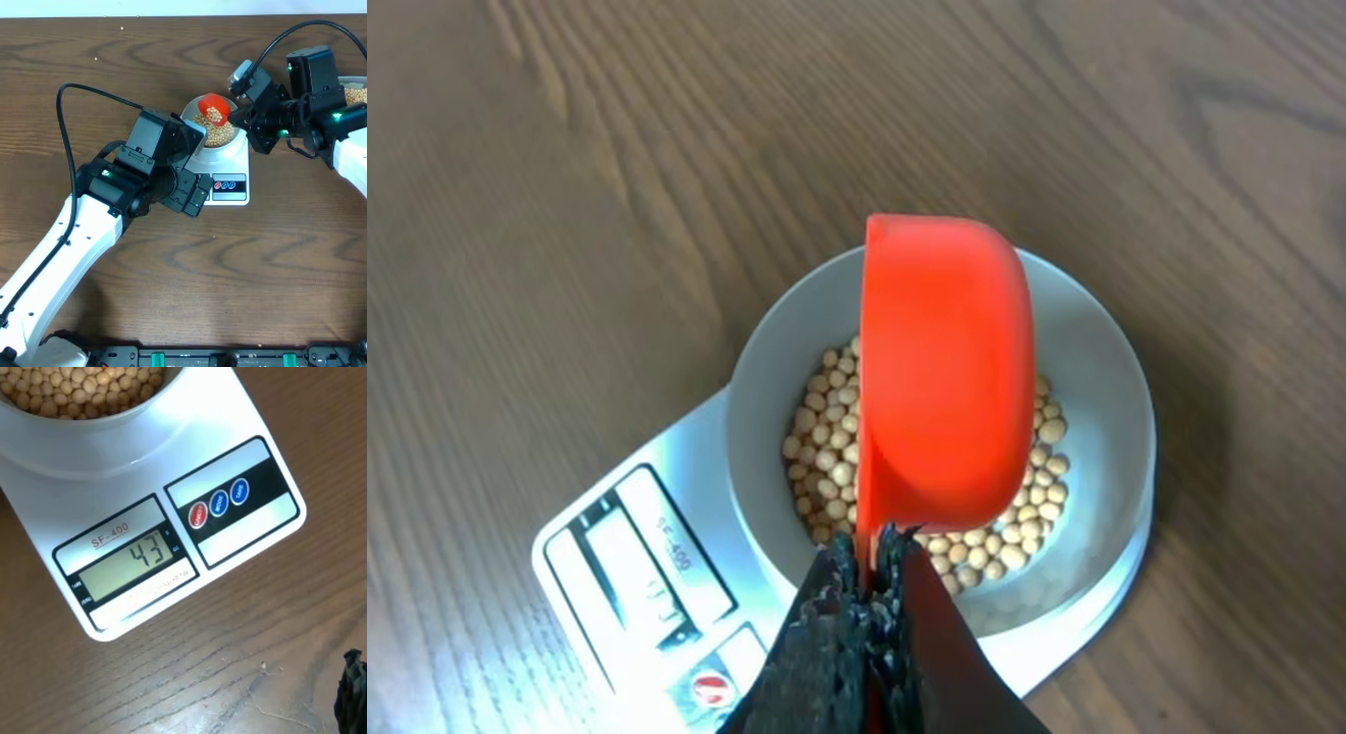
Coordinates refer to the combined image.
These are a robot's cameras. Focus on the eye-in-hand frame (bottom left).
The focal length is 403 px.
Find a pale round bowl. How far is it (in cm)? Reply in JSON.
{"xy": [78, 434], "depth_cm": 19.3}
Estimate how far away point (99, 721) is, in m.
0.239
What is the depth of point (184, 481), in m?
0.233
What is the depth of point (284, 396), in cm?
26.4
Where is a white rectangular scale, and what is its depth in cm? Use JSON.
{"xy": [124, 505], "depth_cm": 22.8}
